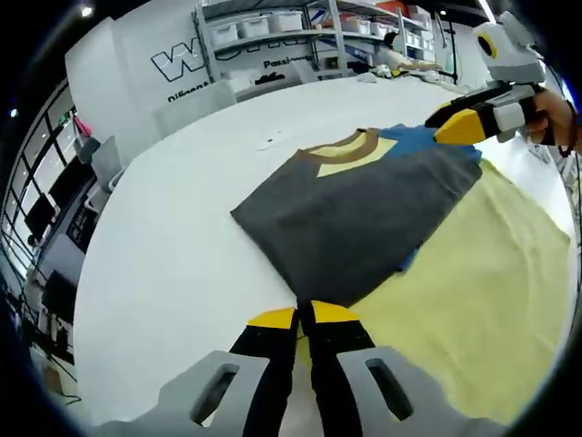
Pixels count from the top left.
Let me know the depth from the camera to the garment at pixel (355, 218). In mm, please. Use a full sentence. The garment at pixel (355, 218) appears at a camera distance of 151 mm.
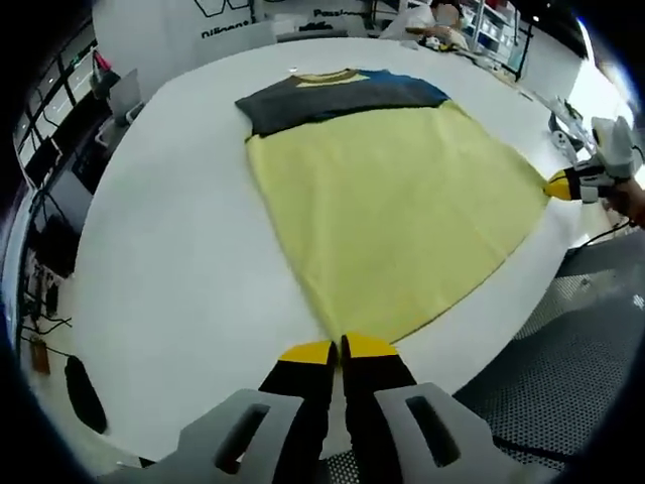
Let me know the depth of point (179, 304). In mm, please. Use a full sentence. Point (179, 304) appears at a camera distance of 133 mm.
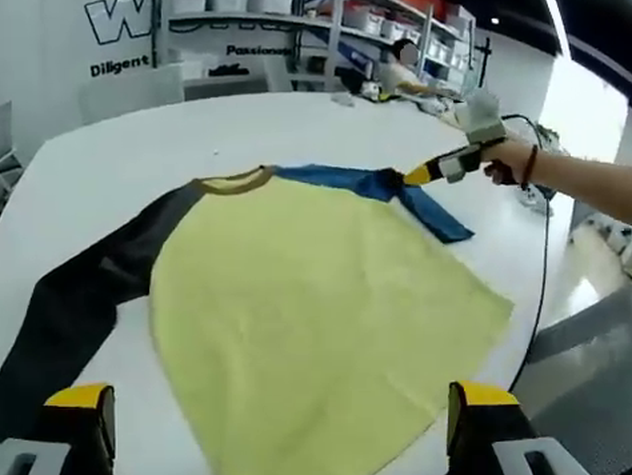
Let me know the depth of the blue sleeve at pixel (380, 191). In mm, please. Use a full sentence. The blue sleeve at pixel (380, 191) appears at a camera distance of 463 mm.
